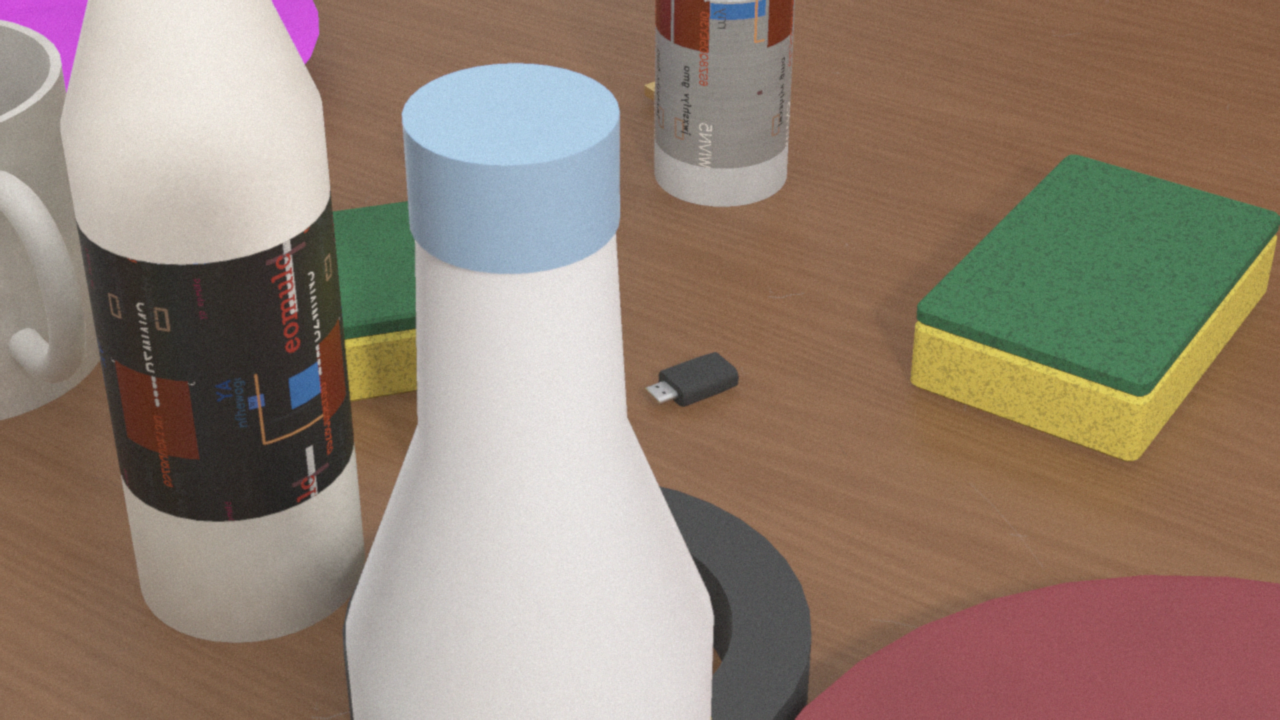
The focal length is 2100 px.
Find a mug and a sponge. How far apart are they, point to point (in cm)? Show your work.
Mug: pixel (28, 218), depth ~ 56.6 cm
Sponge: pixel (1095, 304), depth ~ 61.9 cm
Offset across the image ~ 30.1 cm
Depth offset = 61.9 - 56.6 = 5.3 cm
Straight-line distance = sqrt(offset across the image**2 + depth offset**2) = sqrt(30.1**2 + 5.3**2) = 30.6 cm
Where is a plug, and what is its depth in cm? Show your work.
Pixel: (694, 380)
Edges: (649, 397), (733, 366)
Span in pixels = sqrt((733 - 649)**2 + (397 - 366)**2) = 90 px
True span ~ 2.8 cm
Distance = focal length * true span / span in pixels = 2100 * 2.8 / 90 = 65.3 cm
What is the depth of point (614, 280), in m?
0.302
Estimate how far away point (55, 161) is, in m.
0.602
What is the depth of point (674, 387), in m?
0.626
